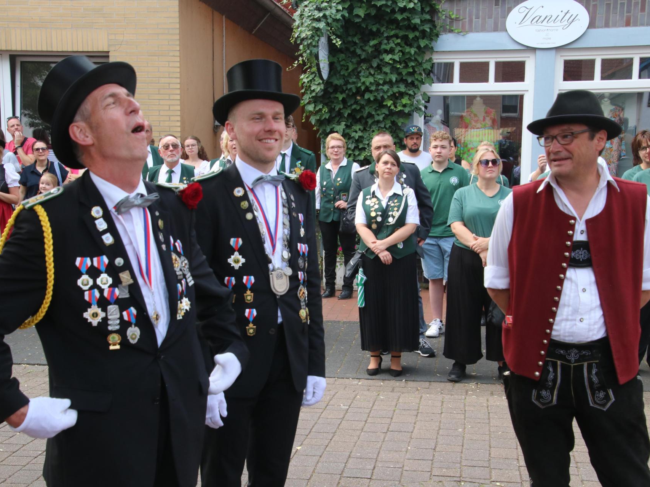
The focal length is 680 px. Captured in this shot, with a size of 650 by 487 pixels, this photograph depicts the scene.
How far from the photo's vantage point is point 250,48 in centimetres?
1333

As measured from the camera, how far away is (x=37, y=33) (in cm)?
998

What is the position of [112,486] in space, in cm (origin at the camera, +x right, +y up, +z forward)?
(-66, -76, 213)

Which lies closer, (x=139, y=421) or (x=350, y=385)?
(x=139, y=421)

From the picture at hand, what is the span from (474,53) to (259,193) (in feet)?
26.9

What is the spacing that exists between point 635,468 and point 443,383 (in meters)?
3.22

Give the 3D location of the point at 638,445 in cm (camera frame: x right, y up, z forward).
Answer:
(133, -86, 290)

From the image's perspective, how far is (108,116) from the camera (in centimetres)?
221

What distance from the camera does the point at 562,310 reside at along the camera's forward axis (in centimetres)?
295

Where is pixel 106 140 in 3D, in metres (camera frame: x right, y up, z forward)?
(-0.71, 0.33, 2.21)

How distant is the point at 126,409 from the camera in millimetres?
2147

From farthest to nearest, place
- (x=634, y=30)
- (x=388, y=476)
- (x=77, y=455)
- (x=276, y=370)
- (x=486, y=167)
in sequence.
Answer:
(x=634, y=30), (x=486, y=167), (x=388, y=476), (x=276, y=370), (x=77, y=455)

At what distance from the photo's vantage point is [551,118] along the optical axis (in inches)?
115

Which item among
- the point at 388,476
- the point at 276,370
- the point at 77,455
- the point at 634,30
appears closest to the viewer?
the point at 77,455

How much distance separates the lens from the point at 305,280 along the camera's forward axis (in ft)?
10.3

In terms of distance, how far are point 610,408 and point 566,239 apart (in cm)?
73

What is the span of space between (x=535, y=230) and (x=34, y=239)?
2042mm

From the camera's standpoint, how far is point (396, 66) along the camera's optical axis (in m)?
10.2

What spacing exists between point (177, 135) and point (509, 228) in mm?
7638

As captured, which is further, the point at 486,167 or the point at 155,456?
the point at 486,167

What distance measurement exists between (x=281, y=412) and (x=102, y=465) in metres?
0.98

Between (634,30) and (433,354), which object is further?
(634,30)

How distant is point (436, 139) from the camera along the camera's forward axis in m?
7.93
